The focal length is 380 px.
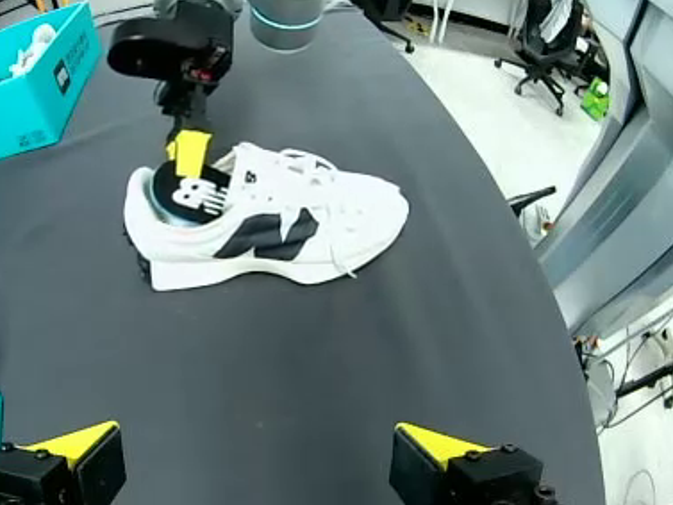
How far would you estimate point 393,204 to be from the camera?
39.6 centimetres

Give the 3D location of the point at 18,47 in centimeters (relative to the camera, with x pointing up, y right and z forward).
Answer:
(50.8, -67.8, 53.4)

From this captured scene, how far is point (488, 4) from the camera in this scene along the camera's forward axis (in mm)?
3152

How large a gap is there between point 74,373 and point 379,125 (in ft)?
1.732

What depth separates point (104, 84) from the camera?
1.838 feet

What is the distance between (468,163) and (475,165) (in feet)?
0.041

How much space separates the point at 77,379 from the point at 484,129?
225.4 cm

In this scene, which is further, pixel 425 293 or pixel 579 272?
pixel 579 272

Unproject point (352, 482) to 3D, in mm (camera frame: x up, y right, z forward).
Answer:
(-195, 22, 282)

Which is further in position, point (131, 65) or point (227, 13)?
point (227, 13)

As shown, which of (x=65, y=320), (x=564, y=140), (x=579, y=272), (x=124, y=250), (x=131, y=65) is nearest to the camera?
(x=131, y=65)

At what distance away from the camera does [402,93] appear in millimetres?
639

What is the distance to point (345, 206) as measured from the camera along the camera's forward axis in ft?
1.200

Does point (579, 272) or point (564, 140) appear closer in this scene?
point (579, 272)

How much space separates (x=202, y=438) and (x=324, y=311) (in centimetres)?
16.8

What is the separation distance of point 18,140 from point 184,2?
0.379 meters

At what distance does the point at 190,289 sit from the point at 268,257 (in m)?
0.088

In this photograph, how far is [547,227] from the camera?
1.069 meters

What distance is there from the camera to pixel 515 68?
2811mm

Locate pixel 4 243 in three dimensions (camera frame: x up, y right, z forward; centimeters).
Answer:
(2.3, -41.7, 34.4)

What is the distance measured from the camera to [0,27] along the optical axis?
1.853 meters

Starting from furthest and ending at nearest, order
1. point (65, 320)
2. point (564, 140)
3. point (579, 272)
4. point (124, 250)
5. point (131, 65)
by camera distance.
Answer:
point (564, 140), point (579, 272), point (124, 250), point (65, 320), point (131, 65)

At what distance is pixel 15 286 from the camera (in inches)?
12.48
